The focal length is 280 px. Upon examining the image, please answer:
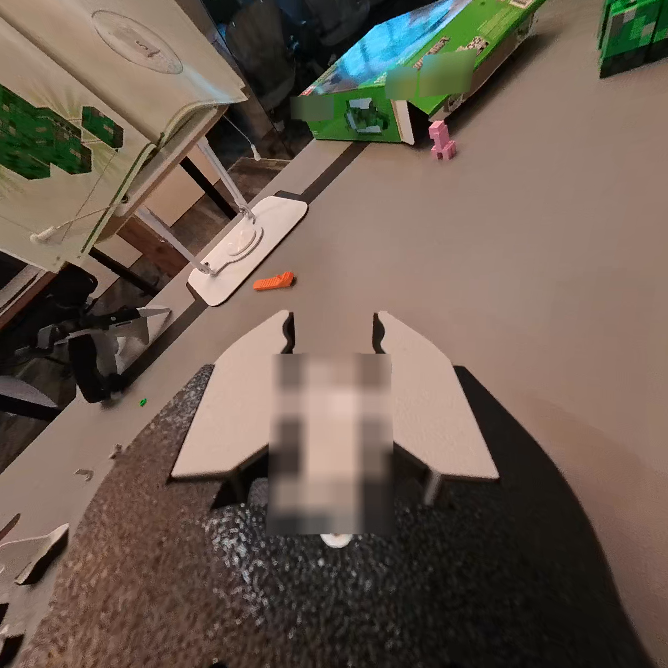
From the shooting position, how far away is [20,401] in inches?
67.74

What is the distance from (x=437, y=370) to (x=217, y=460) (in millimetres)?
69

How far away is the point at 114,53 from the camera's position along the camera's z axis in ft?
0.976

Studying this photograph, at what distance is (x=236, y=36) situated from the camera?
8.159 ft

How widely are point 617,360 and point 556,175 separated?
19.0 cm

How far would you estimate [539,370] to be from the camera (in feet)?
0.614

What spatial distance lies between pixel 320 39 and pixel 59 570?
155.33 inches

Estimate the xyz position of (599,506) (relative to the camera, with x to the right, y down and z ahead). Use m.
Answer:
(0.136, 0.088, 0.144)

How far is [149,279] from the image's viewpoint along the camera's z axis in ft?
9.004

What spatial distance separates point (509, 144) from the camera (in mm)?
311

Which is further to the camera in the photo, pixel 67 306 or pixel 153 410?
pixel 67 306

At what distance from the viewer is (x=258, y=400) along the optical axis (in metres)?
0.080

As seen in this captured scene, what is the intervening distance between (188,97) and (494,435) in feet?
1.488

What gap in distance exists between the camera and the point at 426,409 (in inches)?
3.06

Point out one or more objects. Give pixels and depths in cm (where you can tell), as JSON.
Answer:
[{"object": "orange brick separator", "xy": [275, 281], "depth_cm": 37.6}, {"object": "green set box", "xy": [397, 83]}, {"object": "grey counter", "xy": [470, 271], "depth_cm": 25.2}]

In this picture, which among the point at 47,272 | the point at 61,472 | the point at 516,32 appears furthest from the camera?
the point at 47,272

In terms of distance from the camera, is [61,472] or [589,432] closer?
[589,432]

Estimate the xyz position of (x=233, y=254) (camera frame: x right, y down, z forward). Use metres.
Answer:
(-0.167, -0.132, 0.469)
